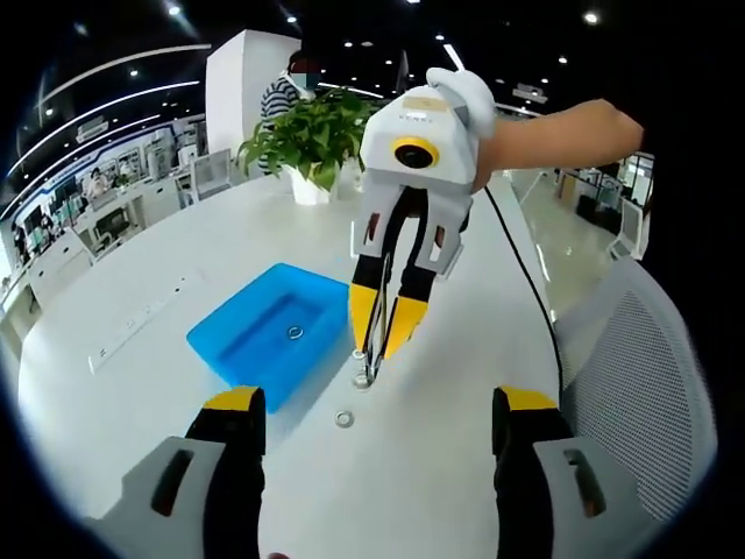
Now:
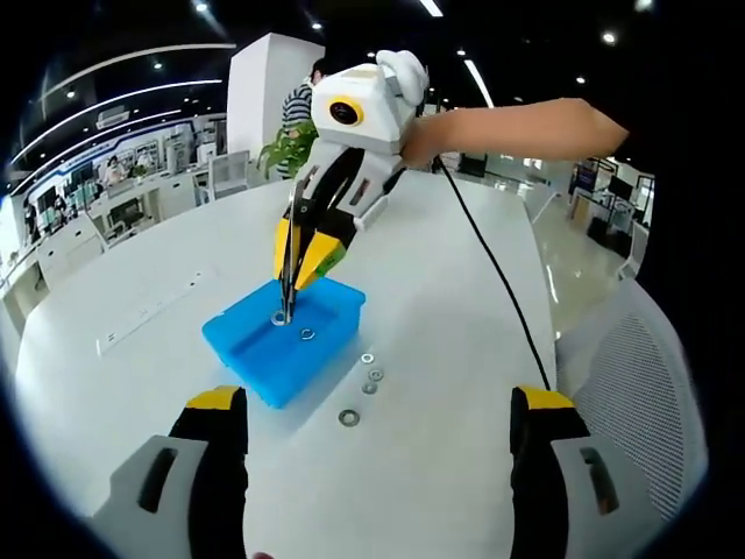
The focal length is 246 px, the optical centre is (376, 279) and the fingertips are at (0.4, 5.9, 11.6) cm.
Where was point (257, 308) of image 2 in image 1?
[243, 309]
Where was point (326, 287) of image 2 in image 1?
[310, 281]
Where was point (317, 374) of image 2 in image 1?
[308, 374]
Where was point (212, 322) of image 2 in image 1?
[197, 328]
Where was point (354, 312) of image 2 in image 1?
[342, 306]
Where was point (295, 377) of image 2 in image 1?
[285, 379]
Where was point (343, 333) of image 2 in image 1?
[332, 329]
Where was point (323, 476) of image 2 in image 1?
[322, 481]
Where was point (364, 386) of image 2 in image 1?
[358, 383]
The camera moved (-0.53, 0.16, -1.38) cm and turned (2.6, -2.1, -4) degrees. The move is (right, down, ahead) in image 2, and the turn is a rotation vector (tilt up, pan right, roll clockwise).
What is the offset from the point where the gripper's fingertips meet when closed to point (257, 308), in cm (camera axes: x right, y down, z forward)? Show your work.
Same point in image 1: (243, 309)
Lens distortion: too large to triangulate
Depth ≈ 28.7 cm
Right of the camera ≈ -15.2 cm
Down from the camera ≈ 3.6 cm
From the fingertips = (right, down, depth) - fingertips = (-15.2, 3.6, 28.7) - (0.4, 5.9, 11.6) = (-15.6, -2.3, 17.1) cm
Would closing now pinch that exact spot? no
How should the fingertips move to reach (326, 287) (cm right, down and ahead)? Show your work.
Same point in image 1: (310, 281)
Lens distortion: small
Without the rotation = (310, 281) rotated by (-2.6, 2.1, 4) degrees = (319, 288)
Shift in x = 319 - 326 = -7 px, too small to triangulate
Depth ≈ 31.8 cm
Right of the camera ≈ -6.6 cm
Down from the camera ≈ 0.9 cm
From the fingertips = (right, down, depth) - fingertips = (-6.6, 0.9, 31.8) - (0.4, 5.9, 11.6) = (-7.0, -5.0, 20.2) cm
Would closing now pinch that exact spot? no
